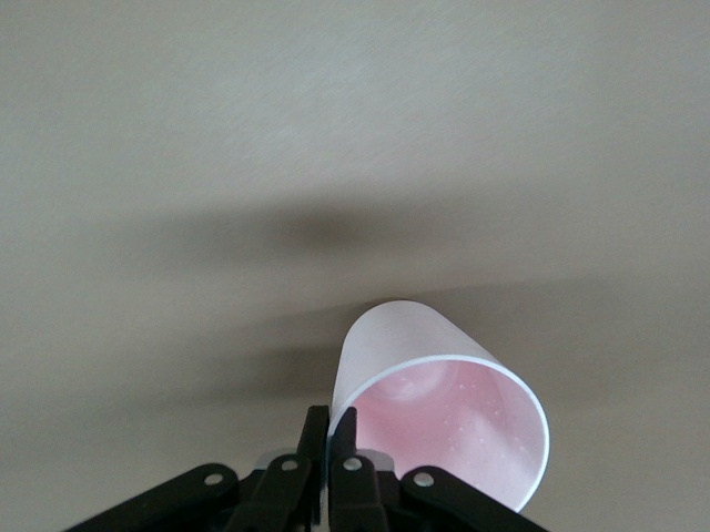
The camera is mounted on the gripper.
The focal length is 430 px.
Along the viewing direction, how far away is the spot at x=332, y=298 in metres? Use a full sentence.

The estimated depth of the spot at x=332, y=298 from the camera is 0.223 m.

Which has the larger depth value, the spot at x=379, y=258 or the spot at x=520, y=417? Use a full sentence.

Checking the spot at x=379, y=258 against the spot at x=520, y=417, the farther from the camera turns out to be the spot at x=379, y=258.

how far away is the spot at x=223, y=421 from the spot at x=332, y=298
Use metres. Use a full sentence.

In the real scene, the spot at x=332, y=298 and the spot at x=223, y=421 are separated by 0.094 m, point to point.

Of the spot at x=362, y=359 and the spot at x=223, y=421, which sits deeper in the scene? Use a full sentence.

Of the spot at x=362, y=359 and the spot at x=223, y=421, the one with the larger depth is the spot at x=223, y=421.

